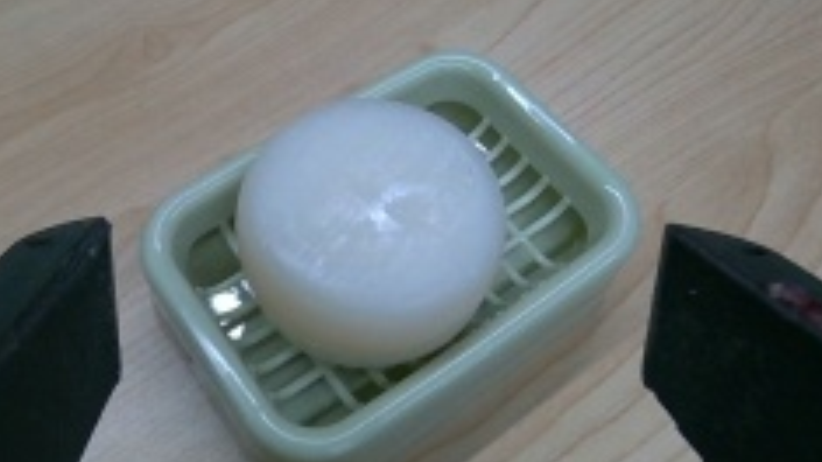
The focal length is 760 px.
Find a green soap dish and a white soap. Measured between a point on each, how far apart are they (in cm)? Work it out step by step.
Green soap dish: at (320, 446), depth ≈ 17.2 cm
White soap: at (372, 225), depth ≈ 17.5 cm
Difference across the image ≈ 5.1 cm
Depth difference = 17.5 − 17.2 = 0.3 cm
Straight-line distance = √(difference across the image² + depth difference²) = √(5.1² + 0.3²) = 5.1 cm
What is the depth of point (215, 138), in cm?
25.4
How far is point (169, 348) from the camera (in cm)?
21.7
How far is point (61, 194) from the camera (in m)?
0.243
